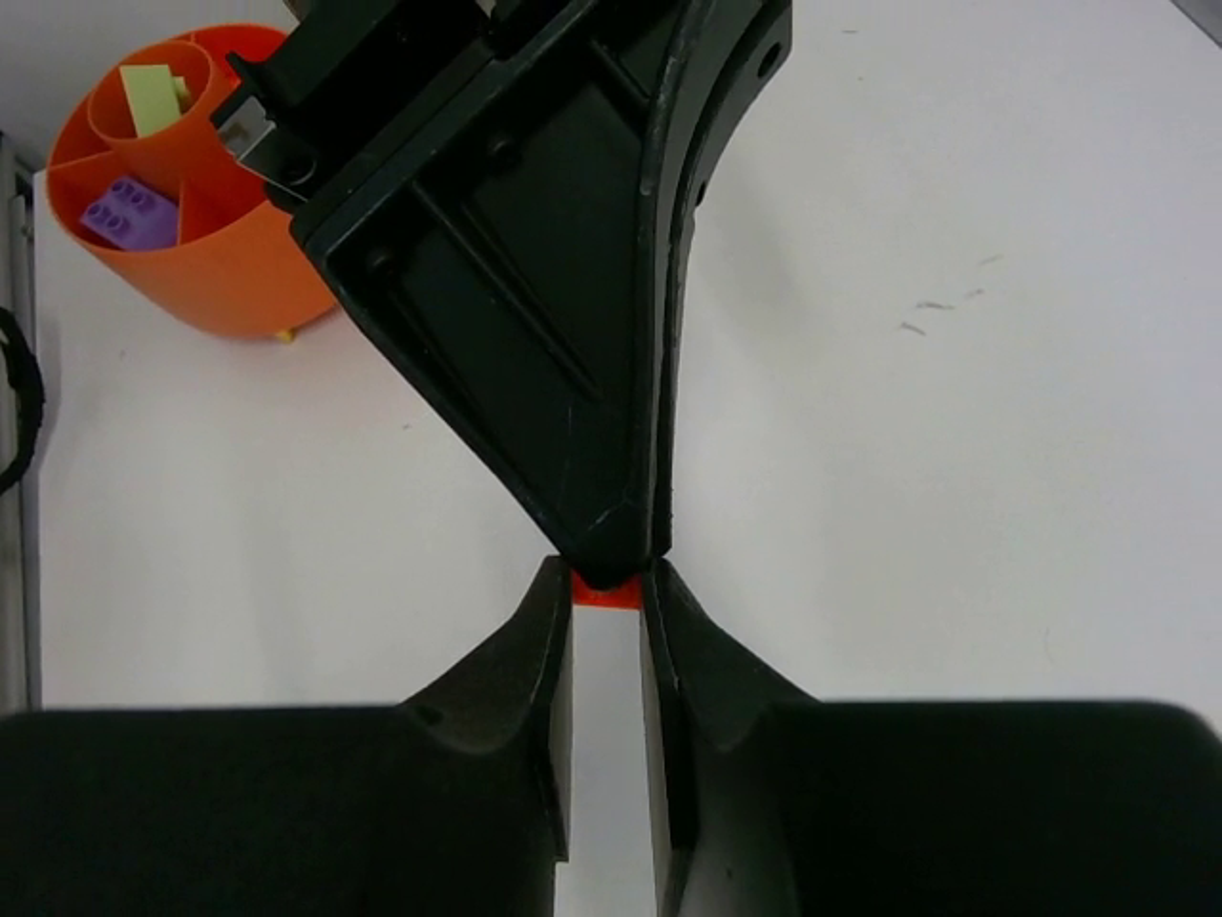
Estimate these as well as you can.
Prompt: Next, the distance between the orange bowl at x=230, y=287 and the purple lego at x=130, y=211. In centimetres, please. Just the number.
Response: 5.5

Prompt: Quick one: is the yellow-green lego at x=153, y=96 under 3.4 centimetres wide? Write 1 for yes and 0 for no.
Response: 1

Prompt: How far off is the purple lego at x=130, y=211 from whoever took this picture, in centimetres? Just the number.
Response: 35.3

